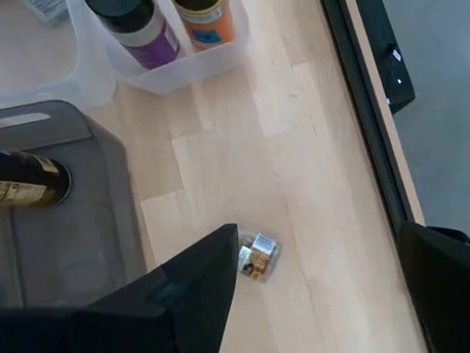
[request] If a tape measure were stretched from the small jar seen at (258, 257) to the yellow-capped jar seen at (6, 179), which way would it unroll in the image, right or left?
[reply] Left
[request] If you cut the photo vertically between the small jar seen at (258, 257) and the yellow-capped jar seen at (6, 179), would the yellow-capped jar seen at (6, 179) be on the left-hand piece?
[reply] Yes
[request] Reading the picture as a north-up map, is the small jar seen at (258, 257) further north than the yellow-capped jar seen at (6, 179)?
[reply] No
